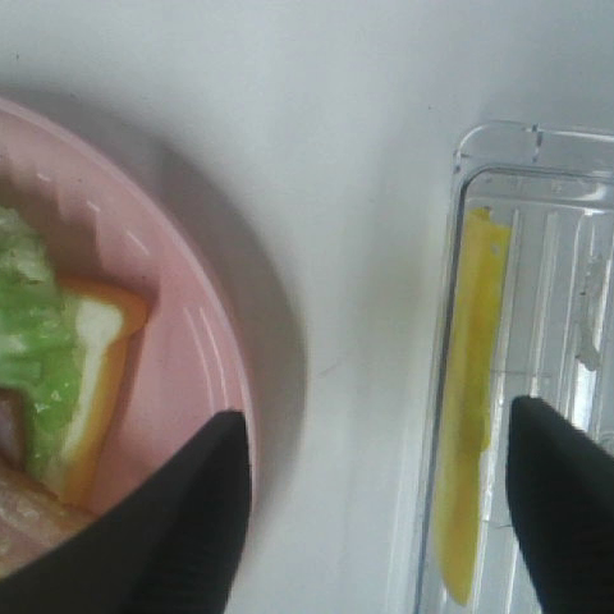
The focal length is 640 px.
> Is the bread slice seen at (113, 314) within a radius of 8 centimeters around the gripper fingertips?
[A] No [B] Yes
A
